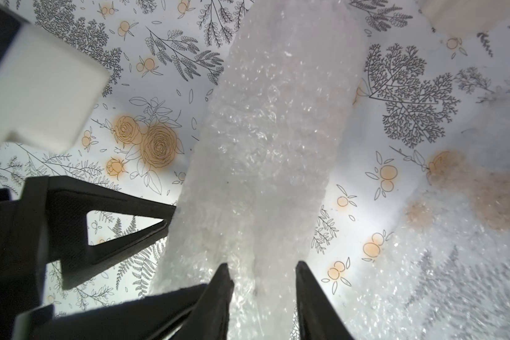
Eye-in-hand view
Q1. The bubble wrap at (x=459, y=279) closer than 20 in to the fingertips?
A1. yes

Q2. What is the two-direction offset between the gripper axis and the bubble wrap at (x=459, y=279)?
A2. 6.0 in to the right, 2.5 in down

